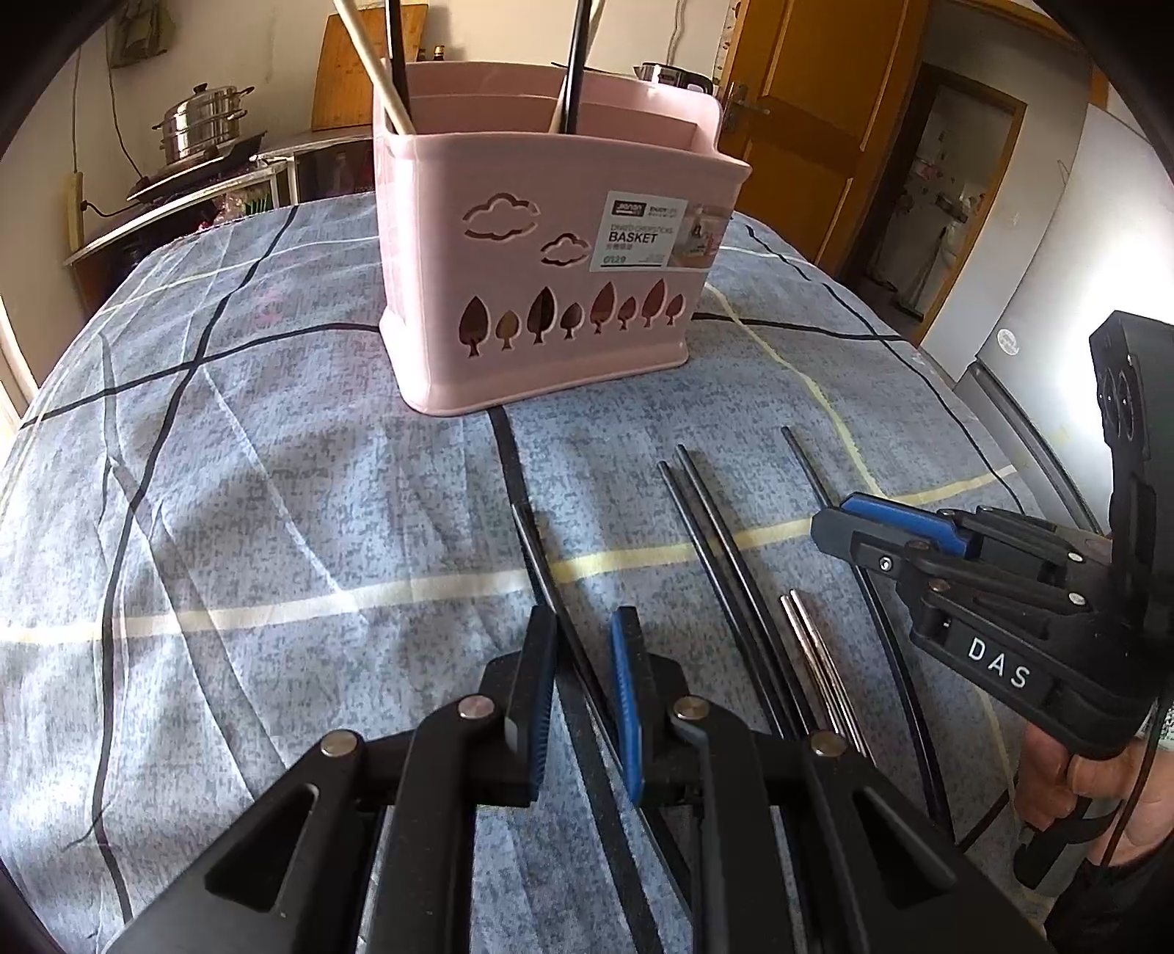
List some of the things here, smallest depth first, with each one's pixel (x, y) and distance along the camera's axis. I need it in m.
1. black chopstick: [799, 714]; 0.117 m
2. black chopstick: [770, 701]; 0.118 m
3. silver metal chopstick: [837, 686]; 0.123 m
4. silver metal chopstick: [814, 668]; 0.126 m
5. pink plastic basket: [520, 259]; 0.138 m

